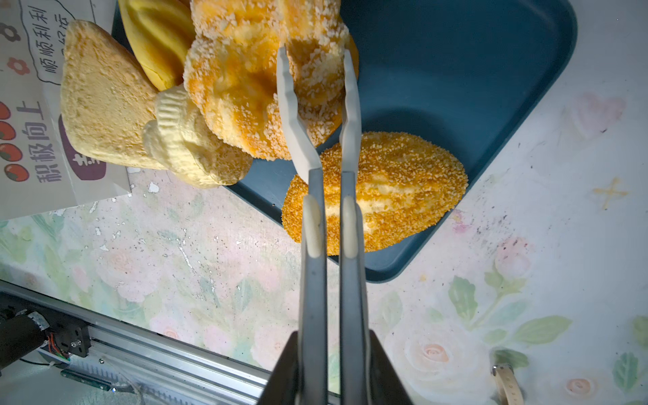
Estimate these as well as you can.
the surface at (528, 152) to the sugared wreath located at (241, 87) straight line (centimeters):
24.0
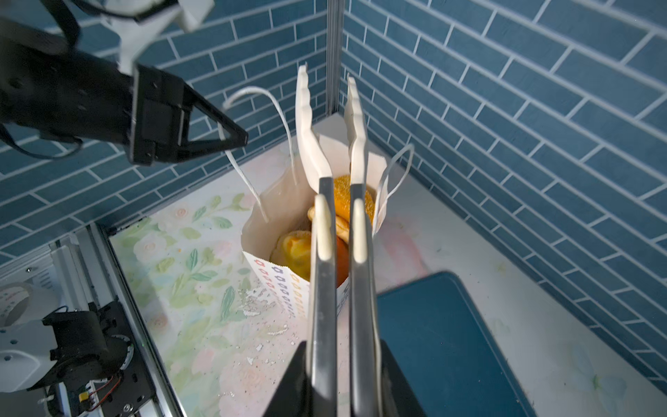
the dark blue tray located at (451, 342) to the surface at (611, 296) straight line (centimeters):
32.8
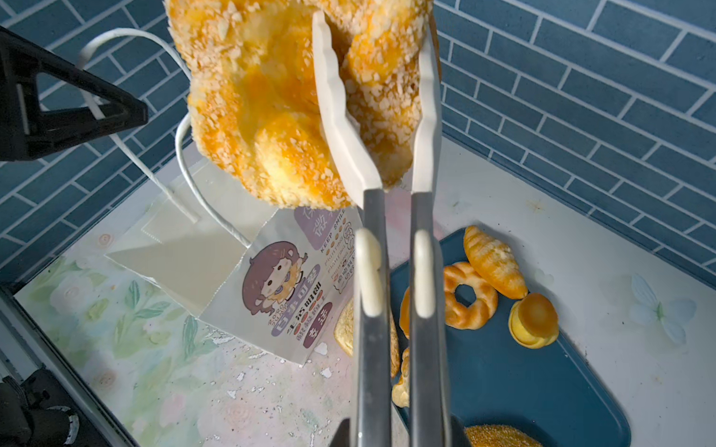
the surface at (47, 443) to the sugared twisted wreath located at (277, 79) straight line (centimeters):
58.9
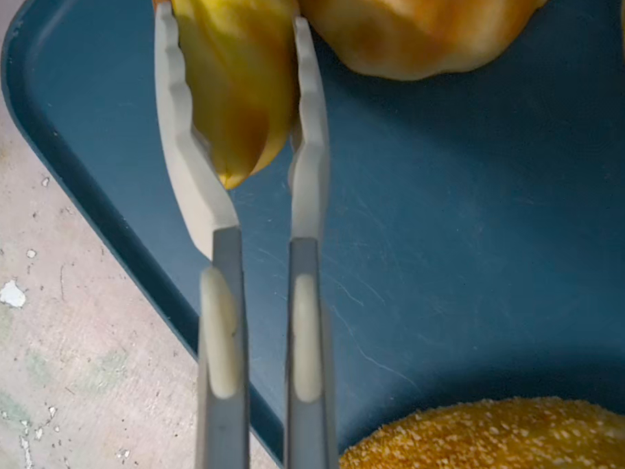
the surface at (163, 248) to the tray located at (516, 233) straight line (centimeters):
15.9
